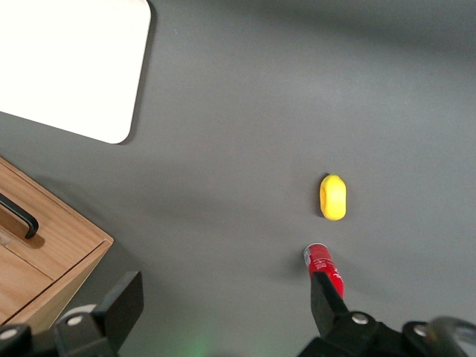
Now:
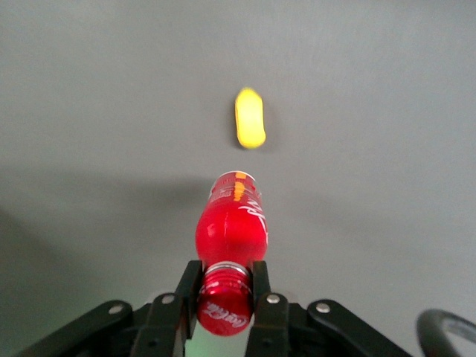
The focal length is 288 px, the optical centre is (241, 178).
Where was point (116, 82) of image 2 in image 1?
[228, 165]
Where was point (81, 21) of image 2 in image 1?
[207, 120]
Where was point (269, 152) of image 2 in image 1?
[345, 221]
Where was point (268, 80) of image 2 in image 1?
[348, 166]
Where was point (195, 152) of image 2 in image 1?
[285, 219]
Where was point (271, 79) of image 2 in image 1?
[352, 166]
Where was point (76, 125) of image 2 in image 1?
[194, 195]
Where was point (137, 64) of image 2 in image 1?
[247, 152]
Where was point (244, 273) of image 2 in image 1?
moved
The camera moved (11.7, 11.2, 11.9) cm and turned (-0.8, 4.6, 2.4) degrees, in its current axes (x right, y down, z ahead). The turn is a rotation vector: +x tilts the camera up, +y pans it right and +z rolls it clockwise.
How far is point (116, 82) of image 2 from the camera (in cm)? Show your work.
In image 1: (228, 165)
Lens distortion: small
Corrected for the turn = (228, 165) rotated by (0.8, -4.6, -2.4) degrees = (204, 162)
Shift in x = 204 - 116 = 88 px
Pixels from centre = 204 - 241 = -37 px
Depth = (focal length * move right - pixels from centre * move ahead) / shift = (288 * 11.7 - (-37) * 11.9) / 88 = (3369.6 - (-440.3)) / 88 = 3809.9 / 88 = 43.3 cm
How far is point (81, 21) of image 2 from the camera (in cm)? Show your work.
In image 1: (207, 120)
Lens distortion: small
Corrected for the turn = (207, 120) rotated by (0.8, -4.6, -2.4) degrees = (181, 117)
Shift in x = 181 - 81 = 100 px
Pixels from centre = 181 - 241 = -60 px
Depth = (focal length * move right - pixels from centre * move ahead) / shift = (288 * 11.7 - (-60) * 11.9) / 100 = (3369.6 - (-714)) / 100 = 4083.6 / 100 = 40.8 cm
